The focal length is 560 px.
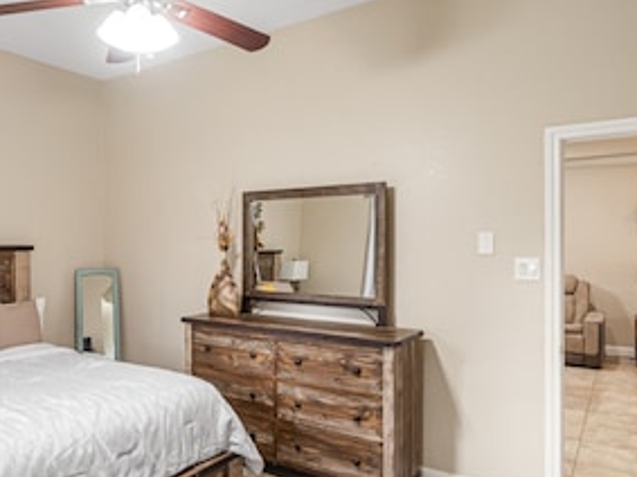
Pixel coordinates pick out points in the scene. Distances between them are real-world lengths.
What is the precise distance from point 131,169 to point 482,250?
9.88ft

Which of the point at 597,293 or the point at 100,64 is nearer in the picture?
the point at 100,64

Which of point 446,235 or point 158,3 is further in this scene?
point 446,235

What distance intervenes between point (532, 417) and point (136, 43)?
278 cm

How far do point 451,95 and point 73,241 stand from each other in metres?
3.23

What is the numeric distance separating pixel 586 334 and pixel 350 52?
16.7 feet

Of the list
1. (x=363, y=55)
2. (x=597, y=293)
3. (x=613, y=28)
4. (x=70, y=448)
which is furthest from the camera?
(x=597, y=293)

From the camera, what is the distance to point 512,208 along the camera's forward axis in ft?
11.1

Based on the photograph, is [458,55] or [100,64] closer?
[458,55]

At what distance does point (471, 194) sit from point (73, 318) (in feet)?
11.0

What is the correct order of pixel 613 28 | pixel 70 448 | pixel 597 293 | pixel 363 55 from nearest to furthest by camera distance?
1. pixel 70 448
2. pixel 613 28
3. pixel 363 55
4. pixel 597 293

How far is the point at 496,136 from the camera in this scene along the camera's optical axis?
11.3 feet

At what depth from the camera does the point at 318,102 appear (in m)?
3.96

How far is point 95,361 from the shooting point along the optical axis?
3179 mm

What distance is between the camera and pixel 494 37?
11.4 feet

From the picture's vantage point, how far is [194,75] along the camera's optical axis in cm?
449

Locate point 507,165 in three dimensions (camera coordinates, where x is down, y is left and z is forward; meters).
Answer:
(-0.39, -0.99, 3.41)

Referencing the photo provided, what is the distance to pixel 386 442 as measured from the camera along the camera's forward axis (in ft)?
10.2

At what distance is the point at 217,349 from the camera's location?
3.66 metres

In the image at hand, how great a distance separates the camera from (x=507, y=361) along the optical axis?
3.37 meters

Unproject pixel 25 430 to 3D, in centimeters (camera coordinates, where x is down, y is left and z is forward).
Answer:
(75, 114, 198)

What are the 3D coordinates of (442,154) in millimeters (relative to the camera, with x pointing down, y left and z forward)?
(-492, -684, 3583)

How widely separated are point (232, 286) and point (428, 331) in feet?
4.52
